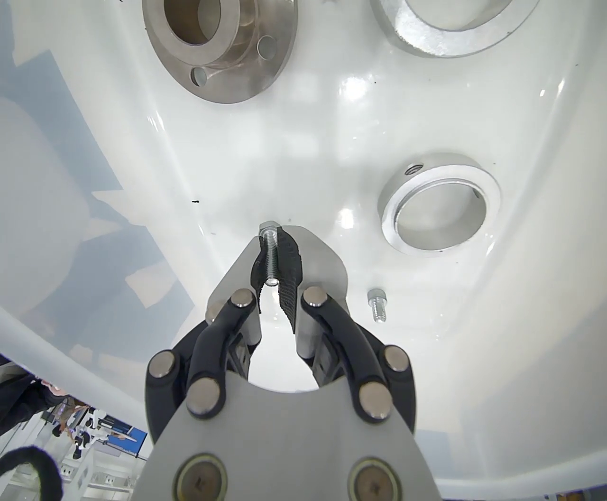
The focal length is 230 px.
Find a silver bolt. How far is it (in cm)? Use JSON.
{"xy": [269, 256], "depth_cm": 12.4}
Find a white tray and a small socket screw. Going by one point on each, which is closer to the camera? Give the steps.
White tray: at (304, 141), depth ≈ 10.2 cm
Small socket screw: at (377, 304), depth ≈ 15.0 cm
Comparison: 10.2 < 15.0
Closer to the camera: white tray
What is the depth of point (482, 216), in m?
0.10
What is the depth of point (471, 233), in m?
0.10
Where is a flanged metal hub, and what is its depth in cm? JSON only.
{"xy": [219, 46], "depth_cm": 6.6}
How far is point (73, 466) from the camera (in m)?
3.63
